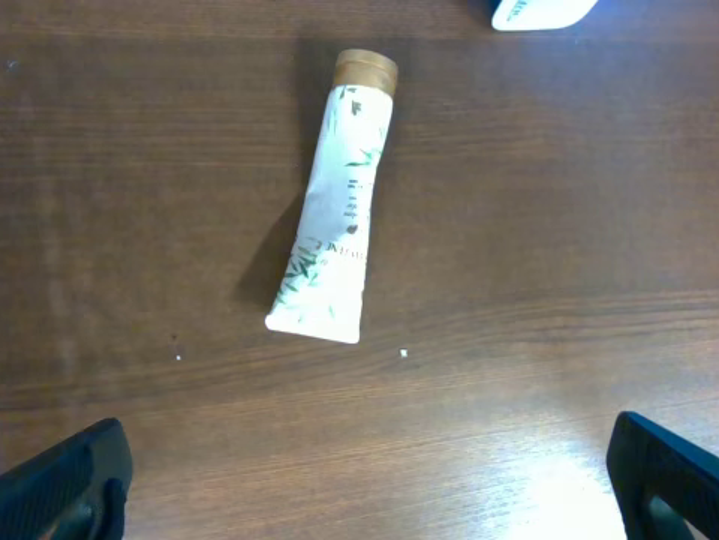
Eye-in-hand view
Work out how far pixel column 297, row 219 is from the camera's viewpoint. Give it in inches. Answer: 15.1 inches
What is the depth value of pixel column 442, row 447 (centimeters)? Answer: 39.8 centimeters
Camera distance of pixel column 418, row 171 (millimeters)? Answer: 405 millimeters
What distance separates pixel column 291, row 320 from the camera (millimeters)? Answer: 352 millimeters
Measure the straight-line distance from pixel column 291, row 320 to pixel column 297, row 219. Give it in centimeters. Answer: 8.2 centimeters
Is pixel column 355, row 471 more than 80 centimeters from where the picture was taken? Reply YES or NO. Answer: NO
